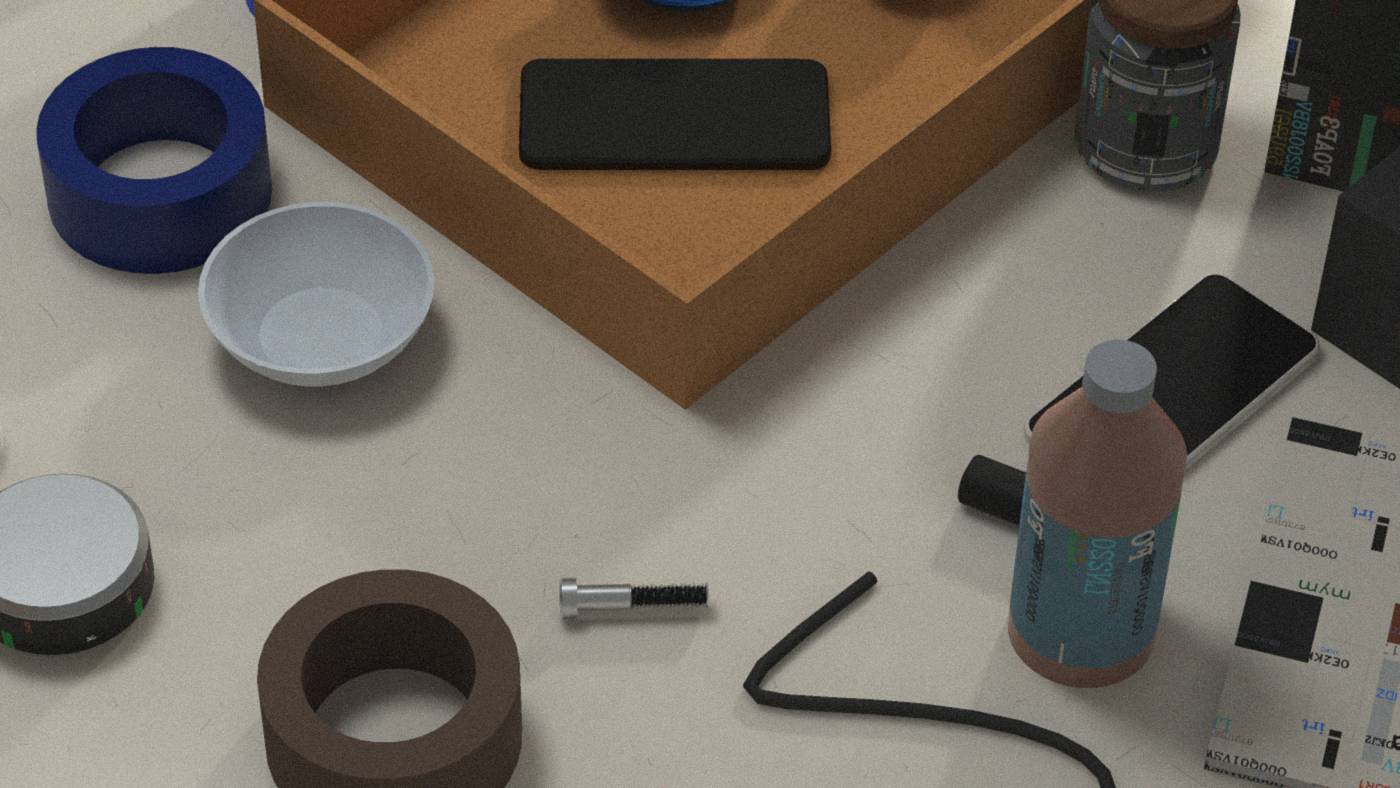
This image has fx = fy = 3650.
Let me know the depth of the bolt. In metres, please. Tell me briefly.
It's roughly 1.66m from the lens.
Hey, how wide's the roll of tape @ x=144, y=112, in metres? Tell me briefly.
0.11m
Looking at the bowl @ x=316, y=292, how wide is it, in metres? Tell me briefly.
About 0.11m across.
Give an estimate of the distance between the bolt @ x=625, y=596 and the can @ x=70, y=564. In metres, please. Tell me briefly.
That's roughly 0.25m.
